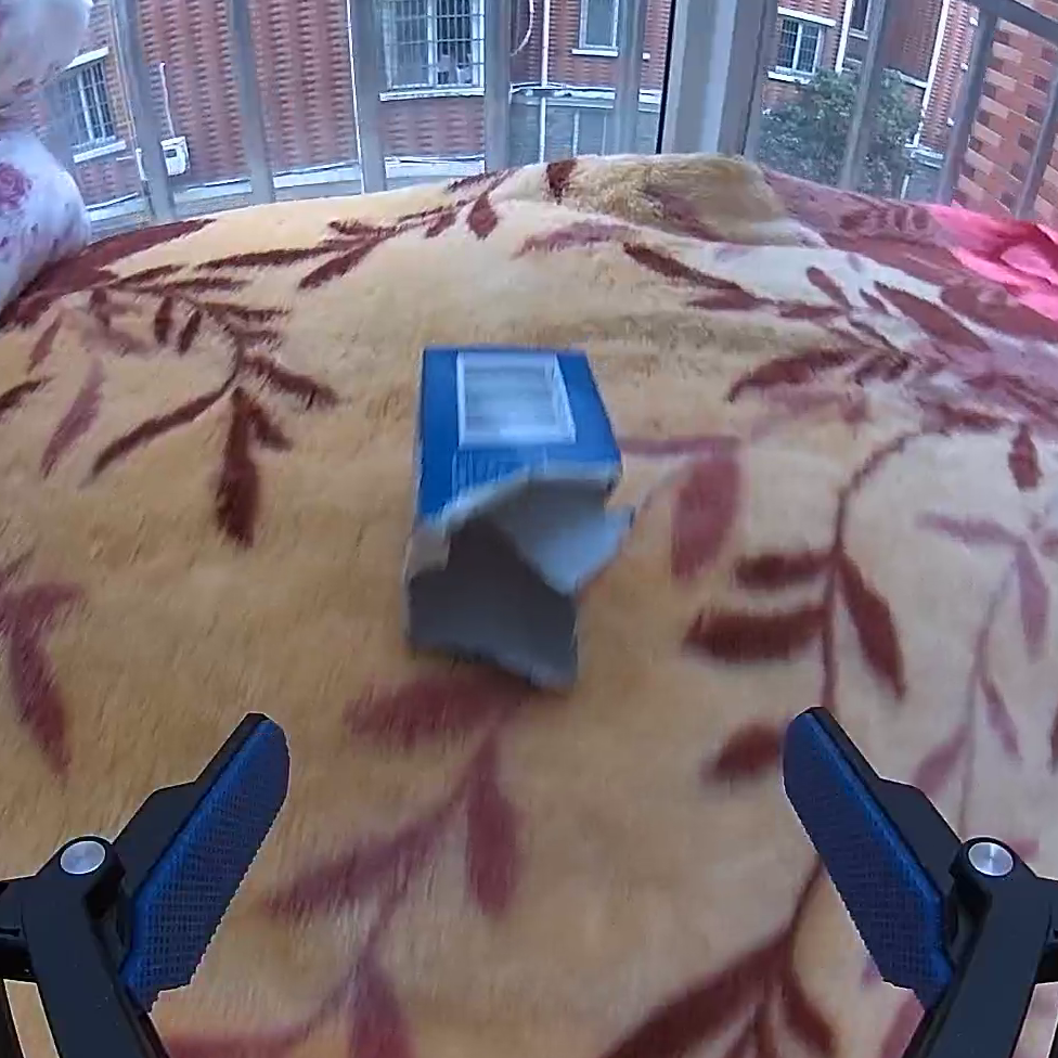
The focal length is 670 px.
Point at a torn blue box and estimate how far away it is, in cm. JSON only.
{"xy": [508, 524], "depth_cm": 15.7}
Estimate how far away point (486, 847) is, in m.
0.151
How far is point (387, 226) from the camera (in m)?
0.360
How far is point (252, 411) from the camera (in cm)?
24.4
